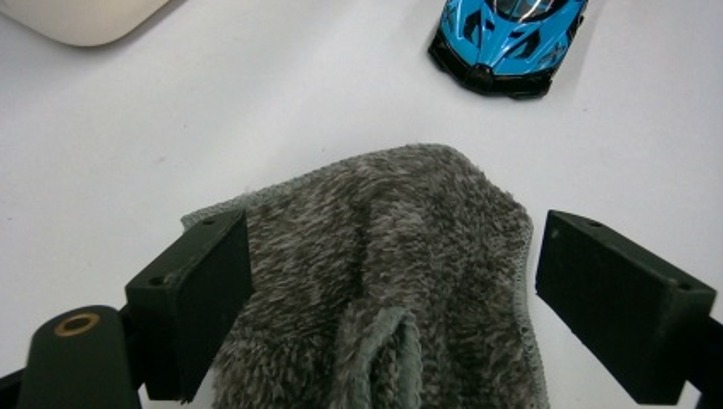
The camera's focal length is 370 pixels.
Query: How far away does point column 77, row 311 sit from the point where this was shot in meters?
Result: 0.064
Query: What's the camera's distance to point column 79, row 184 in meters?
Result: 0.180
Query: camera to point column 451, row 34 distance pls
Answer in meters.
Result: 0.192
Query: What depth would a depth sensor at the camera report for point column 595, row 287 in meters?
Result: 0.079
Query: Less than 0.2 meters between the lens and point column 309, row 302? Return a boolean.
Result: true
